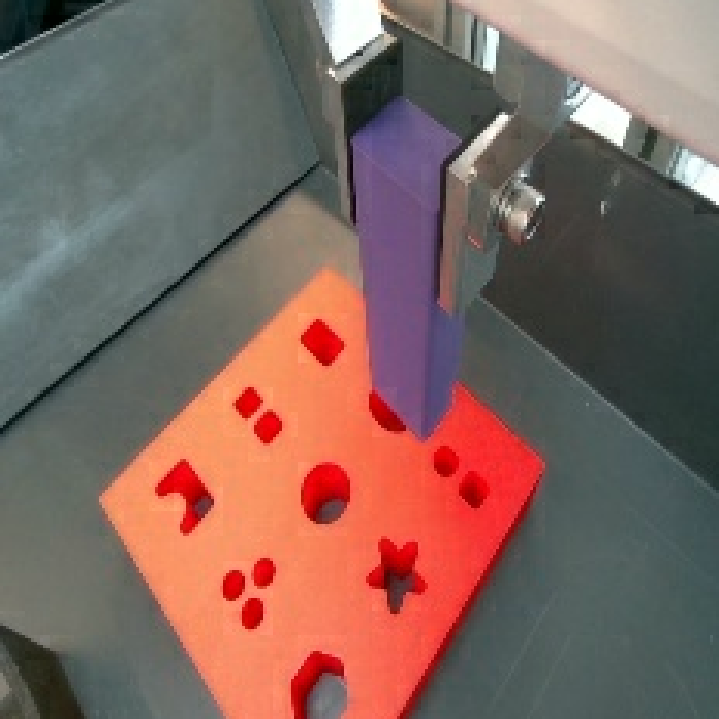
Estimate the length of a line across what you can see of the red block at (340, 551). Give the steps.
Actual span ≈ 22.8 cm
Opposite edges: (187, 408), (441, 645)
Span in the image = √((441 − 187)² + (645 − 408)²) = 347 px
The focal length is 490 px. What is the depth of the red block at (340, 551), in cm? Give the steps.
Distance = focal length × actual span ÷ span in the image = 490 × 22.8 ÷ 347 = 32.2 cm
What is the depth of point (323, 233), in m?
0.532
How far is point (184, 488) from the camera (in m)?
0.367
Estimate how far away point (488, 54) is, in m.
0.492
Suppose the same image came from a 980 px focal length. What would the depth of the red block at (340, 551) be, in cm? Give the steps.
Distance = focal length × actual span ÷ span in the image = 980 × 22.8 ÷ 347 = 64.4 cm
